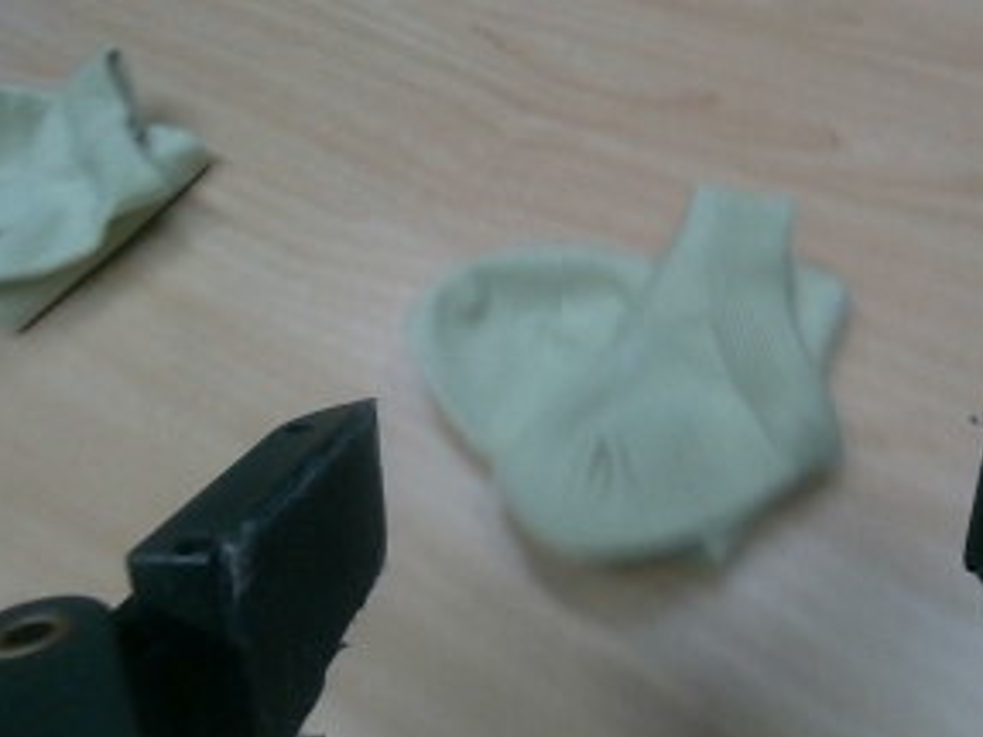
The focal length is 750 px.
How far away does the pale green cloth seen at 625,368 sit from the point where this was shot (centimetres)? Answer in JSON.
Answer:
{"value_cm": 18.5}
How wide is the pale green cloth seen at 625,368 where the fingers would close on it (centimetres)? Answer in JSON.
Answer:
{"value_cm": 9.3}
